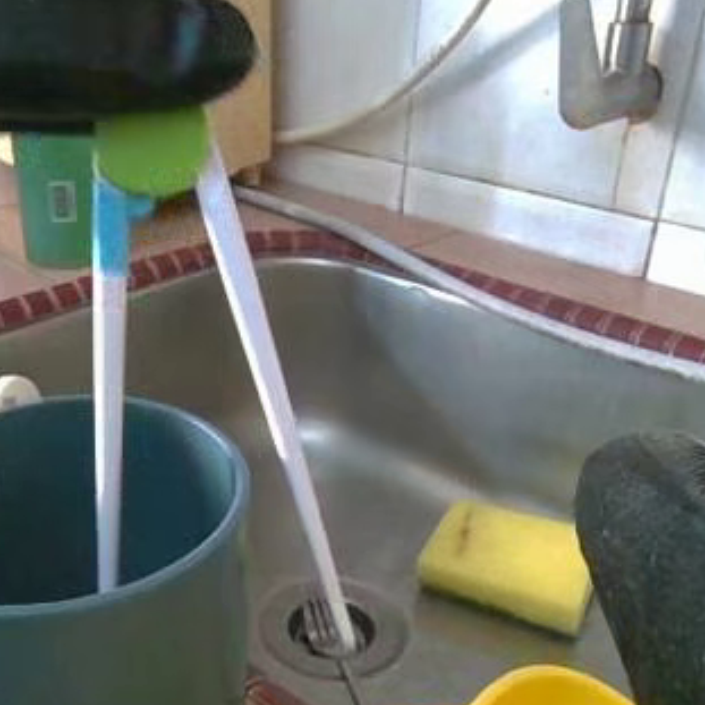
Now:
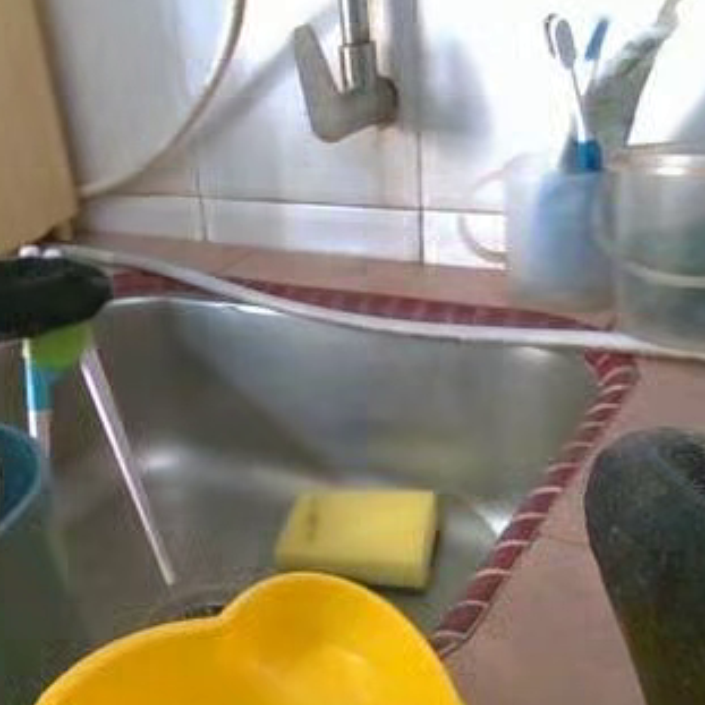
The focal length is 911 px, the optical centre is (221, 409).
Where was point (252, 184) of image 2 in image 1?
[468, 160]
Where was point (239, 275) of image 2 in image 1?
[434, 256]
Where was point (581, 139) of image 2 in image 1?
out of view
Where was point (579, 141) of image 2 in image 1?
out of view
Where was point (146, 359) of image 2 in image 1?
[316, 326]
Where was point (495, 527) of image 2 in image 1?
hidden
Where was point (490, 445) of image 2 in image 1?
hidden
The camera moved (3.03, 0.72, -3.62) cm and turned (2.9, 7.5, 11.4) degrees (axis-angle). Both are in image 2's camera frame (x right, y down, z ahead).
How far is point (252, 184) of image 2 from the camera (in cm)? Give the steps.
Same point in image 1: (468, 160)
Lens distortion: small
Corrected for the turn = (468, 160) rotated by (-2.9, -7.5, -11.4) degrees = (295, 183)
Disparity in x = 295 - 252 = 43 px
Pixels from centre = 295 - 221 = 74 px
Depth = (focal length * move right - pixels from centre * move ahead) / disparity = (911 * 3.03 - 74 * (-3.62)) / 43 = (2760.33 - (-267.88)) / 43 = 3028.21 / 43 = 70.4 cm
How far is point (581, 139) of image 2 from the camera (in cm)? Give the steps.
Same point in image 1: out of view, so can't triangulate
Depth by eye ~ 46.9 cm
